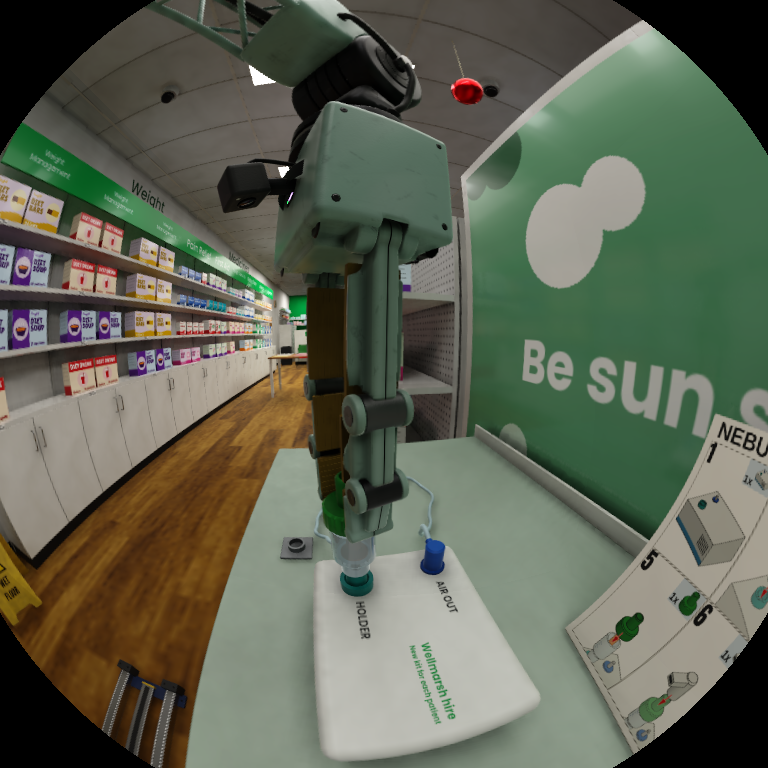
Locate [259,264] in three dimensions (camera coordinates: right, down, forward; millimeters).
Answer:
(-3451, -3313, 6420)

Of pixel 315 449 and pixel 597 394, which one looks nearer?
pixel 315 449

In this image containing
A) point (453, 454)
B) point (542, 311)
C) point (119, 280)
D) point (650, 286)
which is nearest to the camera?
point (650, 286)

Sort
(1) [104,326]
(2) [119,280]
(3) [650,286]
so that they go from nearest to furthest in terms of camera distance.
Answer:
(3) [650,286] < (1) [104,326] < (2) [119,280]

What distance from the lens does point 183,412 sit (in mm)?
2600

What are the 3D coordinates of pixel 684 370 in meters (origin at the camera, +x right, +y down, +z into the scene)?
(0.443, -0.020, 0.217)

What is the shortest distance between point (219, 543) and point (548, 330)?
1.804 m

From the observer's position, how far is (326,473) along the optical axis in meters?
0.204

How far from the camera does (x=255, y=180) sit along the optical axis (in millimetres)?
104

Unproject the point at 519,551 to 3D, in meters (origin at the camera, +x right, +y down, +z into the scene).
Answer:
(0.214, 0.264, 0.331)

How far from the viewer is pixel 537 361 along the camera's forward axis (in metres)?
0.586

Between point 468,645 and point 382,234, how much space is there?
29.0 centimetres

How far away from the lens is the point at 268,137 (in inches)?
66.38

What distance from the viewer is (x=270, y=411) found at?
3.859 m

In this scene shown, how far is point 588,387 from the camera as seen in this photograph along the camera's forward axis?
1.405 feet

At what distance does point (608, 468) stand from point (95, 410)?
269.9 cm

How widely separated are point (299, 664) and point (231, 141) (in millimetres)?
3379

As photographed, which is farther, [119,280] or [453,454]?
[119,280]

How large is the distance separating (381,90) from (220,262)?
480.6cm

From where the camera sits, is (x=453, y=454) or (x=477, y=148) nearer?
(x=453, y=454)

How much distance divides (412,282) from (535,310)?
105.2 cm

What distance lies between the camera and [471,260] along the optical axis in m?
0.876

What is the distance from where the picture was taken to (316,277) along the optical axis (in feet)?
0.618
